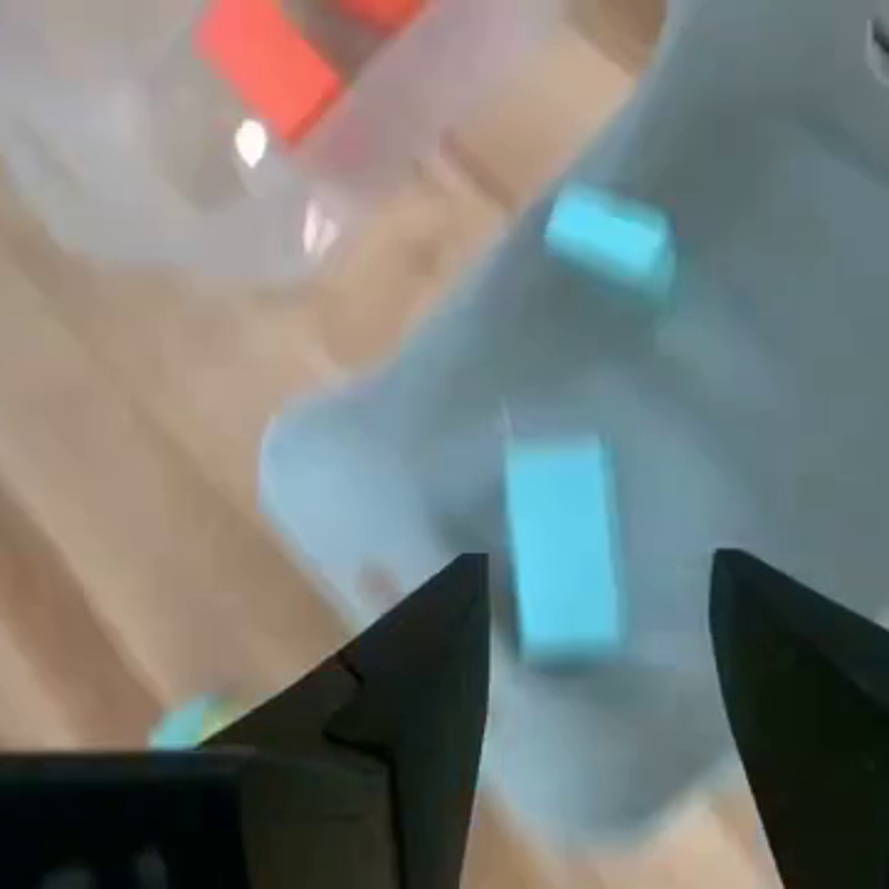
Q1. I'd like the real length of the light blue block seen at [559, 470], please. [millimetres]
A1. I'd say 64 millimetres.

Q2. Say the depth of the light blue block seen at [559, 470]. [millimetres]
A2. About 238 millimetres.

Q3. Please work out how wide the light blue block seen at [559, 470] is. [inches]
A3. I'd say 1.2 inches.

